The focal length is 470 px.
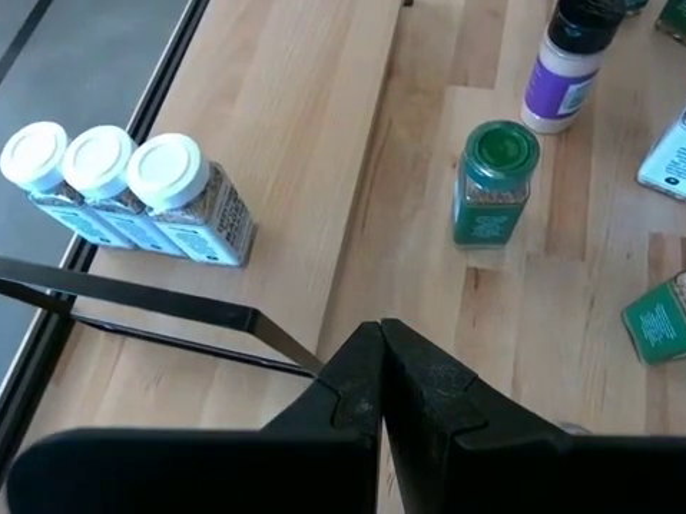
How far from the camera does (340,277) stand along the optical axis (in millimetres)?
382

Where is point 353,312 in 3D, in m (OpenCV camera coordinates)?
(0.008, 0.044, 0.369)

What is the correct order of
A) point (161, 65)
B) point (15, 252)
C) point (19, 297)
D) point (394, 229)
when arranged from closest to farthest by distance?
point (19, 297) → point (394, 229) → point (161, 65) → point (15, 252)

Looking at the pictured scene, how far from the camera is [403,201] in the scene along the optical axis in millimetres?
402

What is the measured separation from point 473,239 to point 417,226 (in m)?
0.050

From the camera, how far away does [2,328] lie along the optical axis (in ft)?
4.348

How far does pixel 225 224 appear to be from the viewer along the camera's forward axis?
300mm

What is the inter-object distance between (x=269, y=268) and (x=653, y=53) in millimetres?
400

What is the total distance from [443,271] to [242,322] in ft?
0.733

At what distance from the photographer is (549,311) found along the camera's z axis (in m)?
0.351

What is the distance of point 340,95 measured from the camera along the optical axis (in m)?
0.400

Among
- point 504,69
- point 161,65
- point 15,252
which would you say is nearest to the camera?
point 504,69

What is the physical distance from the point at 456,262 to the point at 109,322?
27.2cm

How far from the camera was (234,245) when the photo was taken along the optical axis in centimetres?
31.7

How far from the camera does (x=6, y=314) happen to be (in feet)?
4.405

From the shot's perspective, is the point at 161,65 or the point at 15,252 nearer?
the point at 161,65

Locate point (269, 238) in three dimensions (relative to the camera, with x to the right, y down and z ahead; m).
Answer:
(-0.056, -0.014, 0.354)

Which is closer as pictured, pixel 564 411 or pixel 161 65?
pixel 564 411

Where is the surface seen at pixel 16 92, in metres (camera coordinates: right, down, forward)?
(-1.233, -0.622, 1.708)

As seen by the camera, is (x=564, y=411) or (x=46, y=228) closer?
(x=564, y=411)

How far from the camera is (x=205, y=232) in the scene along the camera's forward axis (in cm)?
29.0

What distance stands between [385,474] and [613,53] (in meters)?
0.422

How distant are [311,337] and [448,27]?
0.352 metres
